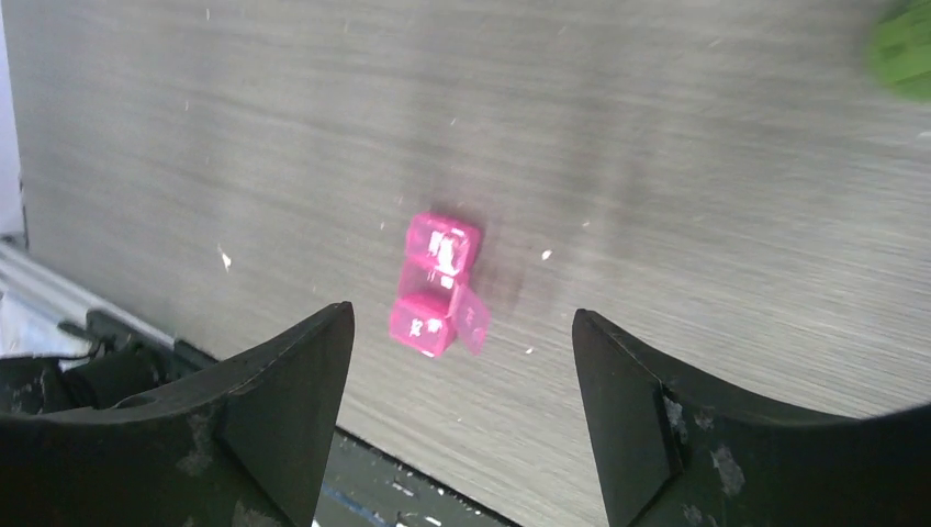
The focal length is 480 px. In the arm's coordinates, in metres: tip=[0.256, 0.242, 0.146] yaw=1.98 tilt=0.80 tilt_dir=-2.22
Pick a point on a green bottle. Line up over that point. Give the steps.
Green bottle: pixel (900, 46)
Where the gripper would land: (571, 251)
Gap right in the image ≈ 0.125 m
Gap up in the image ≈ 0.091 m
Image right, in the arm's axes = (cos(yaw), sin(yaw)) = (cos(1.98), sin(1.98)) = (-0.398, 0.917)
Image up, in the arm's axes = (-sin(yaw), cos(yaw)) = (-0.917, -0.398)
Move = gap right × image right + gap up × image up = 0.125 × (-0.398, 0.917) + 0.091 × (-0.917, -0.398) = (-0.133, 0.078) m
Goal = tip + move = (0.256, 0.242) + (-0.133, 0.078) = (0.123, 0.320) m
Length of the move = √((-0.133)² + 0.078²) = 0.154 m
Lined up before moving (within 0.02 m)? 0.154 ≥ 0.02, so no
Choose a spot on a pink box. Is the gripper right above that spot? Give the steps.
Pink box: pixel (444, 240)
Where the gripper would land: (571, 251)
Gap right in the image ≈ -0.068 m
Gap up in the image ≈ 0.004 m
Image right, in the arm's axes = (cos(yaw), sin(yaw)) = (cos(1.98), sin(1.98)) = (-0.398, 0.917)
Image up, in the arm's axes = (-sin(yaw), cos(yaw)) = (-0.917, -0.398)
Move = gap right × image right + gap up × image up = -0.068 × (-0.398, 0.917) + 0.004 × (-0.917, -0.398) = (0.023, -0.064) m
Goal = tip + move = (0.256, 0.242) + (0.023, -0.064) = (0.279, 0.178) m
Length of the move = √(0.023² + (-0.064)²) = 0.068 m
Lined up (within 0.02 m)? 0.068 ≥ 0.02, so no
